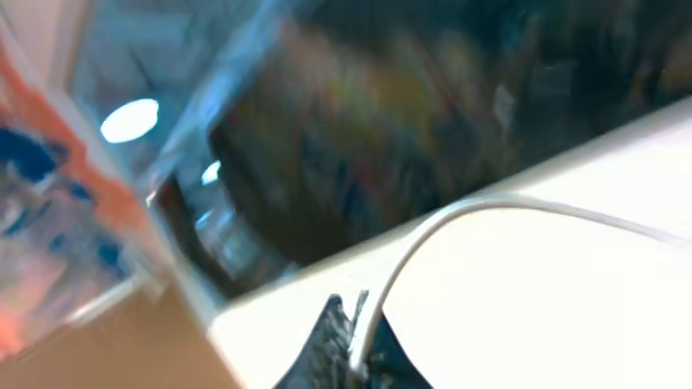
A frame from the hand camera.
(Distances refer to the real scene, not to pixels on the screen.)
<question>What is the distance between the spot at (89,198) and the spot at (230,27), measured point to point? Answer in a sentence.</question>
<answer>I get 67.5 cm.</answer>
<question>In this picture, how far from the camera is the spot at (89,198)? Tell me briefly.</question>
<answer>Estimated at 106.1 cm.</answer>
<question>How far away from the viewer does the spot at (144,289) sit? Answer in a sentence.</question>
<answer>The depth is 105.8 cm.</answer>
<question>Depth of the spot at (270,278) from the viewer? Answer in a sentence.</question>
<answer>The camera is 100.4 cm from the spot at (270,278).</answer>
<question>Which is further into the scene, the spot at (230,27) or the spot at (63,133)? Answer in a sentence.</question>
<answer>I think the spot at (63,133).</answer>
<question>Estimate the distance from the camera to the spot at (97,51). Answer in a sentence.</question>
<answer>That's 105.6 cm.</answer>
